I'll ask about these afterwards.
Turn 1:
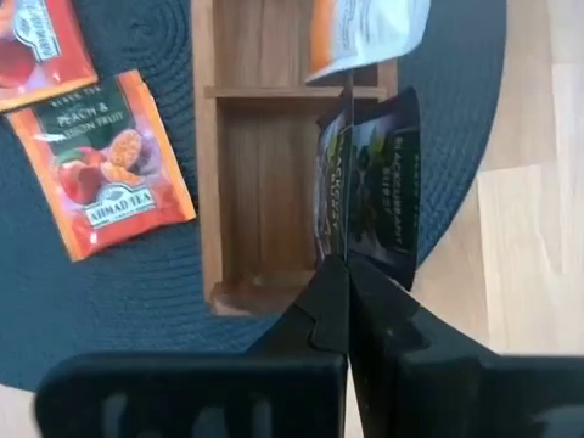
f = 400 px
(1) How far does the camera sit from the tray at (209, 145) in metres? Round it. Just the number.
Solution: 0.15
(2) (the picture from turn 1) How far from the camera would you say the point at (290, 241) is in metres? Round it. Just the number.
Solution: 0.20
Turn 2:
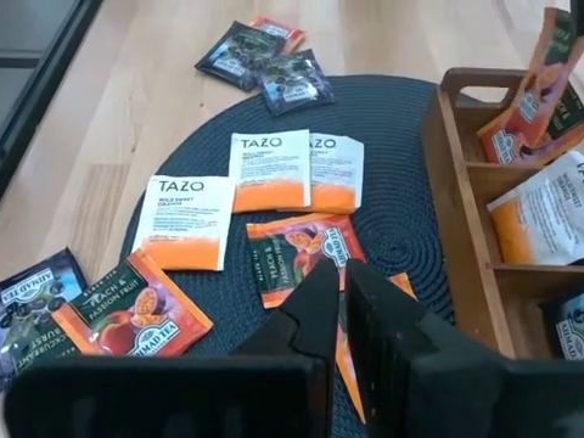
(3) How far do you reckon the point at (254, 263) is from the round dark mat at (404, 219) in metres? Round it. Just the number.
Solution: 0.12
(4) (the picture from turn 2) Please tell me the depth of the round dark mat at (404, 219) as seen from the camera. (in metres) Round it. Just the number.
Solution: 0.30
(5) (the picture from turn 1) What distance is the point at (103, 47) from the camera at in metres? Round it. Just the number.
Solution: 0.19
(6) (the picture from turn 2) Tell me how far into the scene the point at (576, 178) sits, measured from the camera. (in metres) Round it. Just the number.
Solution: 0.23
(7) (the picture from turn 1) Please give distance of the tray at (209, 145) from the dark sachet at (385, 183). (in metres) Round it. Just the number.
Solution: 0.07
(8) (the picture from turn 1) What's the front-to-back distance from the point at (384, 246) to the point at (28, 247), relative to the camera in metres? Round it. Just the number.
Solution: 0.06
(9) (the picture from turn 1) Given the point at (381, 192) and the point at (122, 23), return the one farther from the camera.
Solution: point at (122, 23)
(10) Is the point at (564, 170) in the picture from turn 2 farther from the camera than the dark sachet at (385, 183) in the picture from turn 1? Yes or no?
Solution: Yes
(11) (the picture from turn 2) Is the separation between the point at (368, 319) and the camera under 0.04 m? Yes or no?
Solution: No
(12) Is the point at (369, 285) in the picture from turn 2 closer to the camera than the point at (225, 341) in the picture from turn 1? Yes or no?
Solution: Yes
